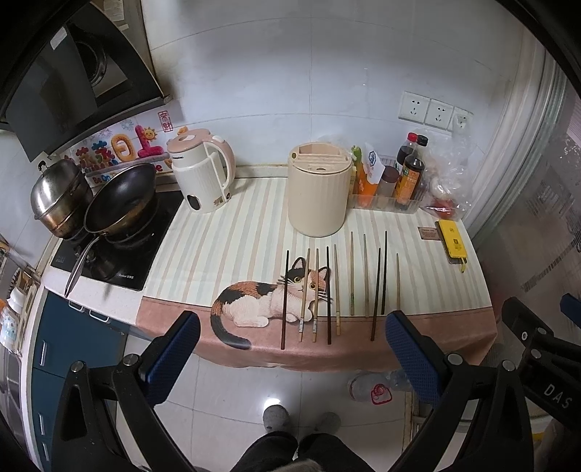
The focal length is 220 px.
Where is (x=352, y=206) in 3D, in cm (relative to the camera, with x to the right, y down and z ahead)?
(18.2, -11.9, 64.5)

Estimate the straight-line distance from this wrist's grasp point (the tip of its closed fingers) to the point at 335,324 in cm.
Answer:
35.8

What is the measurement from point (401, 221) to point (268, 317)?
46.8cm

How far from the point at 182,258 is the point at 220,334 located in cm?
25.2

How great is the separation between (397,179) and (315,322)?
1.452 feet

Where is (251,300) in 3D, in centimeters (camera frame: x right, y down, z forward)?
(-9.1, 12.3, 49.0)

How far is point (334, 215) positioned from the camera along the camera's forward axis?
527 mm

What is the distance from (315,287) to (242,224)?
0.918 feet

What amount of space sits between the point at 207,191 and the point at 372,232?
48.7 centimetres

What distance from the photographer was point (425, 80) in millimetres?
391

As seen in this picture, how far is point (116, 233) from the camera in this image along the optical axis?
502mm

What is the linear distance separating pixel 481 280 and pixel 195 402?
1.422 metres

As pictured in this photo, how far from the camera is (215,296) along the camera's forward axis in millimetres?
500

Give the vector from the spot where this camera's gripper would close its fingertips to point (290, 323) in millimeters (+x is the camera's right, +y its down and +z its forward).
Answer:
(-2, 129, 325)

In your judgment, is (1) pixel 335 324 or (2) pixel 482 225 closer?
(1) pixel 335 324

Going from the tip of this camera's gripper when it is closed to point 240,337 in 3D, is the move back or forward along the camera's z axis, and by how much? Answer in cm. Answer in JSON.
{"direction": "forward", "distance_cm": 30.8}

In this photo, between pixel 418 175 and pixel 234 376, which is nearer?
pixel 418 175

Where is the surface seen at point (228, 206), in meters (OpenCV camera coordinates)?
(-0.198, -0.127, 0.675)

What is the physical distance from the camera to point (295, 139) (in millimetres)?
625

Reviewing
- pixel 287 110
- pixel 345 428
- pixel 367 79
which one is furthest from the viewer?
pixel 345 428

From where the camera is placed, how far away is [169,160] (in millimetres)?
701

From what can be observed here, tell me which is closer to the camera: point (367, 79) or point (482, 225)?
point (367, 79)

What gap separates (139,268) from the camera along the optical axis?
54.5 cm

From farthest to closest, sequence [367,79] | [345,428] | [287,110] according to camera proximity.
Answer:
[345,428] > [287,110] > [367,79]

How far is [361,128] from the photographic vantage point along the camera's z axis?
0.567 metres

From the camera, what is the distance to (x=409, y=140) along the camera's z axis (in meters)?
0.524

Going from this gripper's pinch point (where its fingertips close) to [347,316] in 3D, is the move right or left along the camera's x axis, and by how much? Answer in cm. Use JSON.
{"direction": "right", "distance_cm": 12.2}
